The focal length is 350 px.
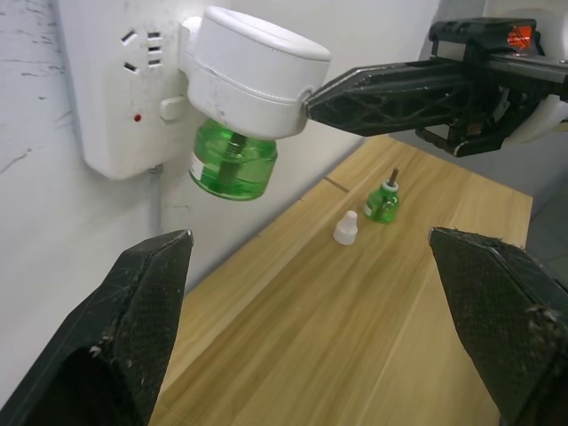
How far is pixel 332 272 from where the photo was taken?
1.302 ft

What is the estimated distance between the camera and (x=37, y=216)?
7.30 inches

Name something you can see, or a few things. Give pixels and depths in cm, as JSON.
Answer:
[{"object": "bench", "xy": [355, 337], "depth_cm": 33.6}, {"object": "spare bottle", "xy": [383, 201], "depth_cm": 46.2}]

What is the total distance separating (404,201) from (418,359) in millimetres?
249

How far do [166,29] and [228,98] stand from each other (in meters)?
0.059

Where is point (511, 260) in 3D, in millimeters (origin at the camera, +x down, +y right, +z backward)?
(10, 48, -73)

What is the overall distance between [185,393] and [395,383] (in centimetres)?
17.8

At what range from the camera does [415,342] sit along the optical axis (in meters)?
0.339

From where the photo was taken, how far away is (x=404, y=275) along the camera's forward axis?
40.4 cm

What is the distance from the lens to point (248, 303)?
1.153 feet

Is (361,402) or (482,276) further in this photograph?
(361,402)

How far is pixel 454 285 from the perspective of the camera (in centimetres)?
8.9

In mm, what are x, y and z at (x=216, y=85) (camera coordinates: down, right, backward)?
(-51, -27, -142)

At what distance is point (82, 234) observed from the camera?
0.214 m

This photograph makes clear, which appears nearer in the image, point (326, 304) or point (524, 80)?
point (524, 80)

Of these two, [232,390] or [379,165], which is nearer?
[232,390]

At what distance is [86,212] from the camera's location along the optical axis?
210 mm

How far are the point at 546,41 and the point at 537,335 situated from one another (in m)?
0.148
